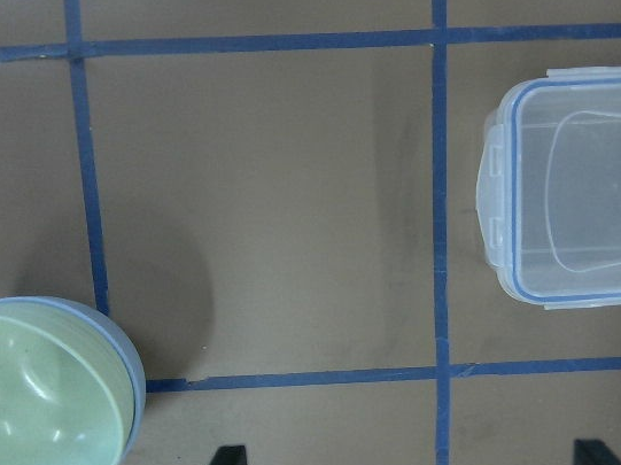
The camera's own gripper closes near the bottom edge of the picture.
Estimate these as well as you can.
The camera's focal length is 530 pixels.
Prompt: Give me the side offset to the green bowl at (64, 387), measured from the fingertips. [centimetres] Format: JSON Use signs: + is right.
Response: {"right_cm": -23.4}

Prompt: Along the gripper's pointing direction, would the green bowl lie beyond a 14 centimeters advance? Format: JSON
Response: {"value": true}

